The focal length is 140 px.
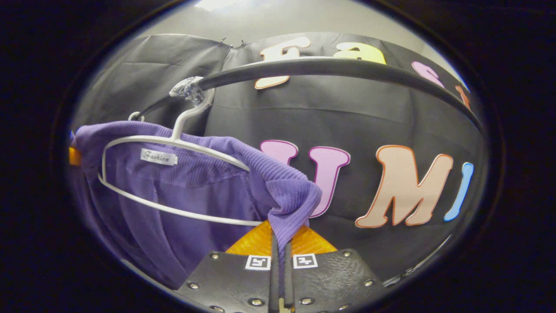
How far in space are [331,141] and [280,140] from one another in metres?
0.178

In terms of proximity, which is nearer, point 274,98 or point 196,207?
point 196,207

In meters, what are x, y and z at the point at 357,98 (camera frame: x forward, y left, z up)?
(0.365, -0.260, 0.229)

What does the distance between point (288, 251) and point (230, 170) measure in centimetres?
13.4

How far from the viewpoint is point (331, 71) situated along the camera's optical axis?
0.083m

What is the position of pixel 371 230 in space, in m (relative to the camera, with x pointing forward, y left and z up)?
(0.336, -0.312, -0.270)

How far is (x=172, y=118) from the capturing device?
46.5 centimetres

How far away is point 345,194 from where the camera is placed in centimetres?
38.3

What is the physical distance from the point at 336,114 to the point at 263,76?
1.187 feet

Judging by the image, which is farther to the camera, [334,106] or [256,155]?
[334,106]

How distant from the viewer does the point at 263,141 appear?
51.3 cm

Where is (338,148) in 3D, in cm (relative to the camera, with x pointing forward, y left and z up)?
(39.5, -18.2, 4.1)

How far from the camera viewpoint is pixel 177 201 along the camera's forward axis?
0.144 metres

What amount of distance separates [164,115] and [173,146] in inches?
19.92

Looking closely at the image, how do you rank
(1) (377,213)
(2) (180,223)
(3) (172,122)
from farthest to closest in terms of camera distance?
1. (3) (172,122)
2. (1) (377,213)
3. (2) (180,223)

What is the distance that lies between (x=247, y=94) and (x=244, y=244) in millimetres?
650

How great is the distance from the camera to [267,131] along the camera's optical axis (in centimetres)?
51.4

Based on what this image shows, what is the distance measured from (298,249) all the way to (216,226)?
133 mm

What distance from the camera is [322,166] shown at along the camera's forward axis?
0.412 metres

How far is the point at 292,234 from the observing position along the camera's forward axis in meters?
0.095

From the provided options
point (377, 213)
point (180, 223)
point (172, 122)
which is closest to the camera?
point (180, 223)

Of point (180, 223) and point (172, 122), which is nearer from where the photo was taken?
point (180, 223)

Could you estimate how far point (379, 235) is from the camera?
316 mm
